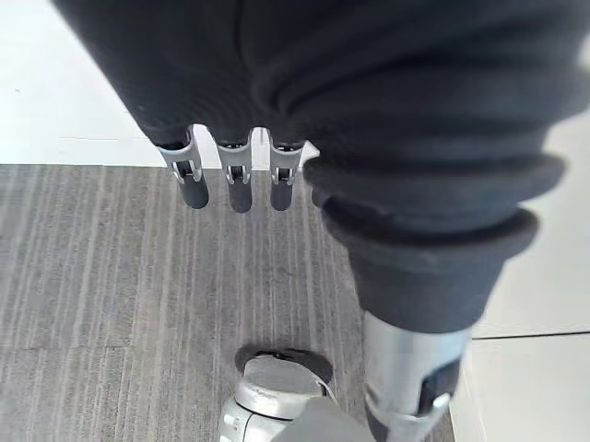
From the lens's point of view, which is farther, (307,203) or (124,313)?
(307,203)

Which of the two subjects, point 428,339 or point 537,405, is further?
point 537,405

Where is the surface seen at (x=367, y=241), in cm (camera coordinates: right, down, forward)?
(1.5, 0.3, 6.6)

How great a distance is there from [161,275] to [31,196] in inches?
11.65

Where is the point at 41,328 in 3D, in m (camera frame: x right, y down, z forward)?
(-0.443, 0.168, 0.471)

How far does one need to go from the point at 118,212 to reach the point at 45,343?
0.25 m

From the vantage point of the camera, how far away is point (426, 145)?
0.158 ft

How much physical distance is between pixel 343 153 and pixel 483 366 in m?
0.57

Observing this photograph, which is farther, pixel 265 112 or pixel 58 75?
pixel 58 75

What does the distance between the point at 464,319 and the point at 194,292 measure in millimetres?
524

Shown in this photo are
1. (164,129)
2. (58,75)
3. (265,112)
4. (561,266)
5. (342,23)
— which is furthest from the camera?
(58,75)

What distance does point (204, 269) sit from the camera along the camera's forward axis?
54.1cm

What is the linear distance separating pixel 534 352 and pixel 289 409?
1.148ft

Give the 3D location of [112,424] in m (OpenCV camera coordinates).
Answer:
(-0.310, 0.316, 0.450)

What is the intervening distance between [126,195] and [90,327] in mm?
252

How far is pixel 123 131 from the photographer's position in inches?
21.39

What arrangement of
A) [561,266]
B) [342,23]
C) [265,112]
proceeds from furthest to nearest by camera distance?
[561,266] > [265,112] > [342,23]

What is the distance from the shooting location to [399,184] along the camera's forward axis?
0.05 meters

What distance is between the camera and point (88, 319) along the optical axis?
48.7cm

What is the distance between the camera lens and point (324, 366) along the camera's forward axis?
523 mm

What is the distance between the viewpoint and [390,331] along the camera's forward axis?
78mm

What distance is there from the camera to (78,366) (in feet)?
1.52

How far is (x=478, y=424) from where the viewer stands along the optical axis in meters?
0.49
